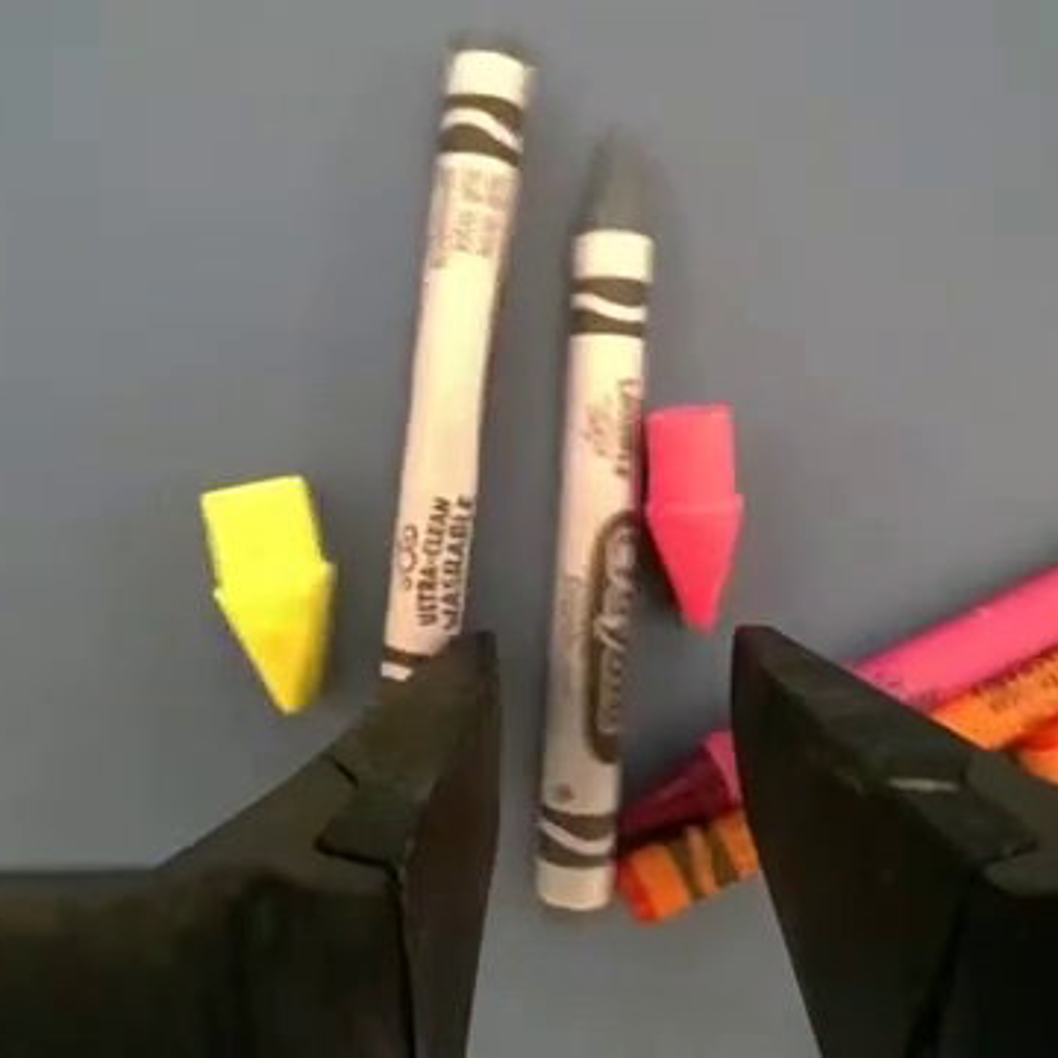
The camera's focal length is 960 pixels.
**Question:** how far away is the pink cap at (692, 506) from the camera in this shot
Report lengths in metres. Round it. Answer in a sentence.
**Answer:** The pink cap at (692, 506) appears at a camera distance of 0.11 m.

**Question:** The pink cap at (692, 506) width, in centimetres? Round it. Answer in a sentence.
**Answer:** Measured across, the pink cap at (692, 506) comes to 1 cm.

